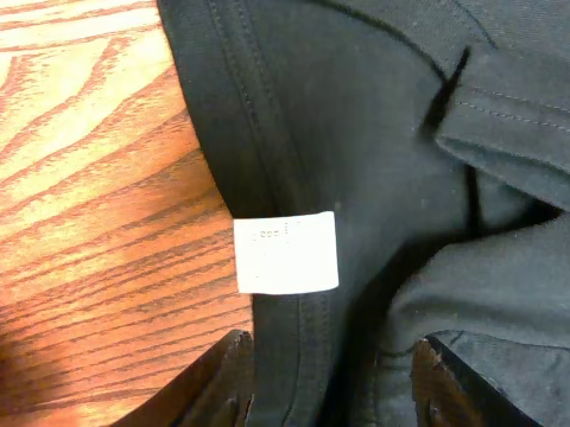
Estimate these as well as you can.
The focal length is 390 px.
For alignment with the black hem at pixel column 301, row 344, would you move the gripper left or right? Reply in plain English.
Should be left.

Q: in the gripper's frame, how should the end effector translate to align with the white label at pixel column 286, row 252? Reply in plain English.
Just 0.6 inches to the left and 0.2 inches up.

Moving forward 0.82 inches along where it's aimed, does the hand stay short of the white label at pixel column 286, row 252?
yes

What is the distance between the camera and the black hem at pixel column 301, row 344? Reply in plain English.
5.4 inches.

